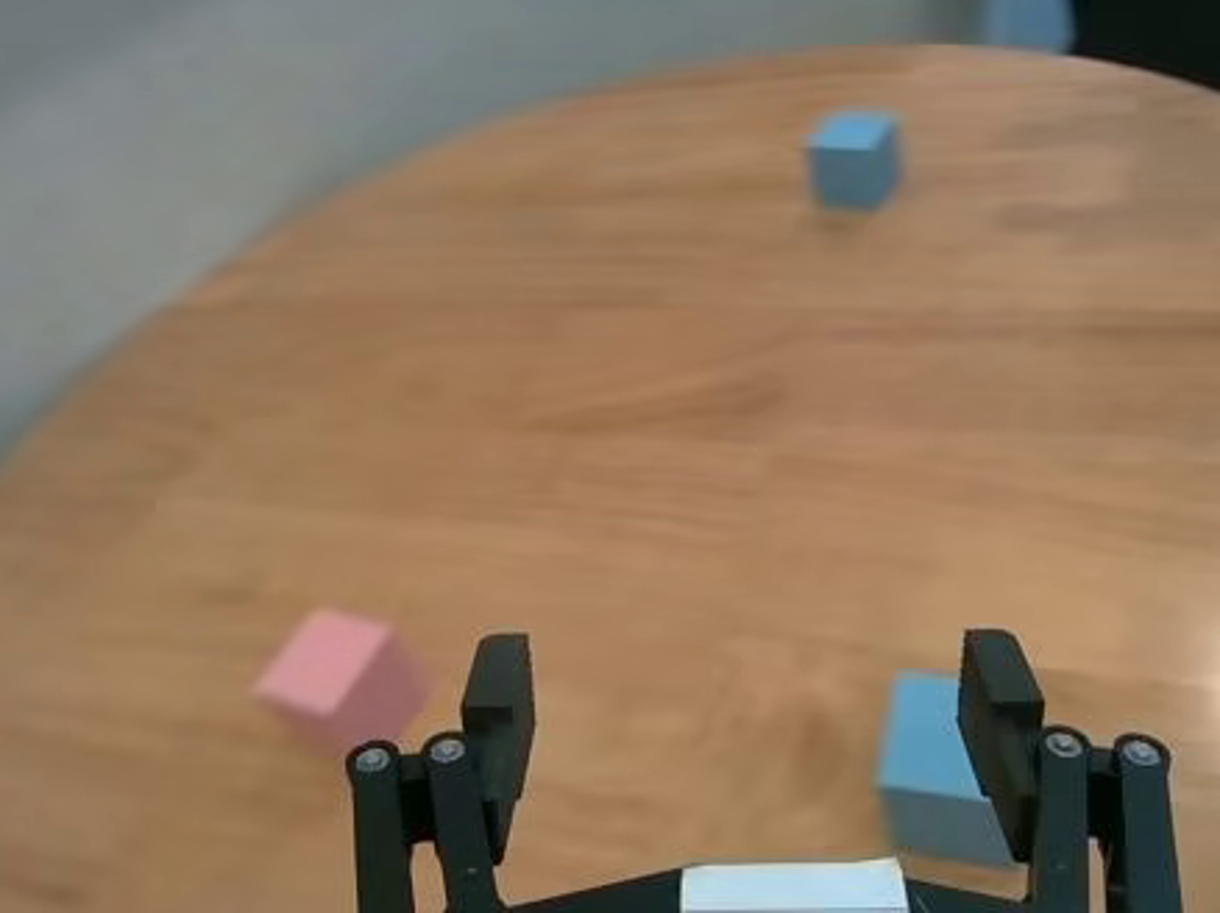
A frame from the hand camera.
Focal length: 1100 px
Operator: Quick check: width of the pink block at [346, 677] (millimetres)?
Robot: I'd estimate 41 mm.
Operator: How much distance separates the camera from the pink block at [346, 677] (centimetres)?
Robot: The pink block at [346, 677] sits about 30.0 cm away.
